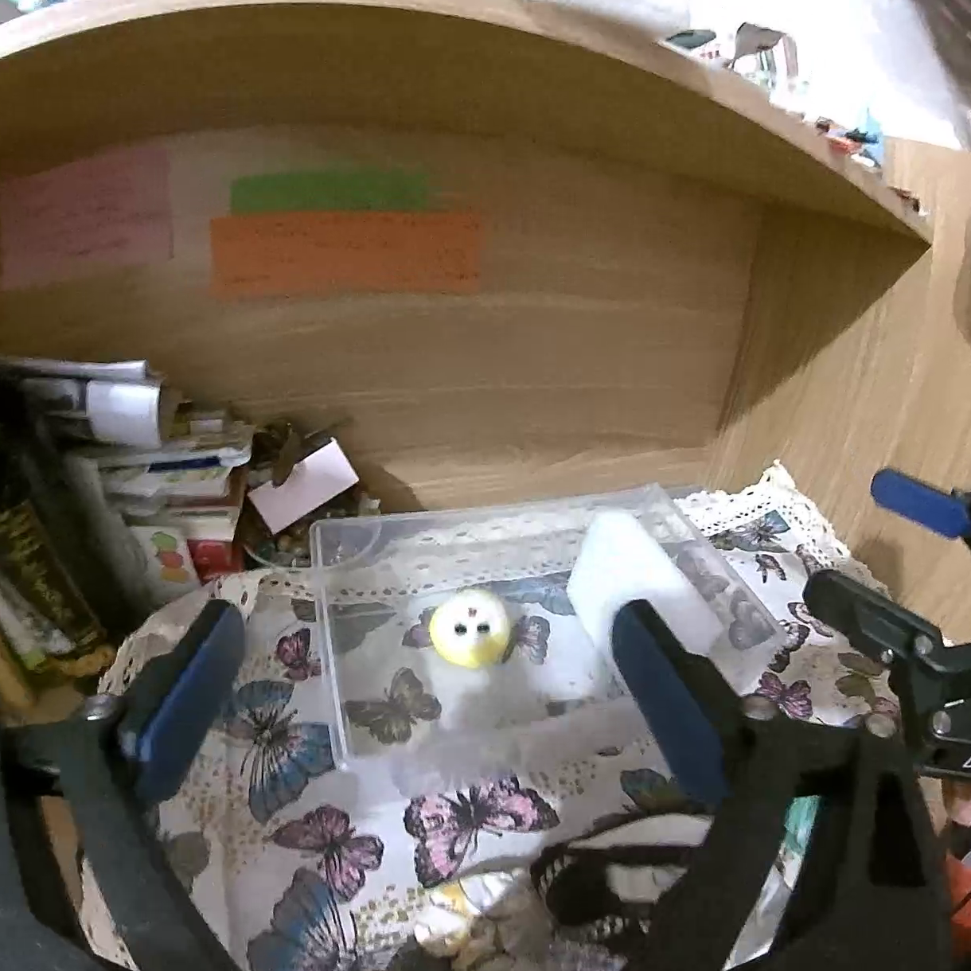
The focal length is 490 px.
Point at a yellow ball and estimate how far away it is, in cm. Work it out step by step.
Location: (470, 626)
Opposite edges: (433, 644), (507, 615)
Apparent span = √((507 − 433)² + (644 − 615)²) = 79 px
True span ≈ 4.9 cm
Distance = focal length × true span ÷ apparent span = 490 × 4.9 ÷ 79 = 30.4 cm
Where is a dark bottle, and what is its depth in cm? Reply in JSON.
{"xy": [60, 583], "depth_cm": 18.4}
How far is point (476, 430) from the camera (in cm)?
42.8
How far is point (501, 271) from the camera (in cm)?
36.1
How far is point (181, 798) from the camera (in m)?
0.190
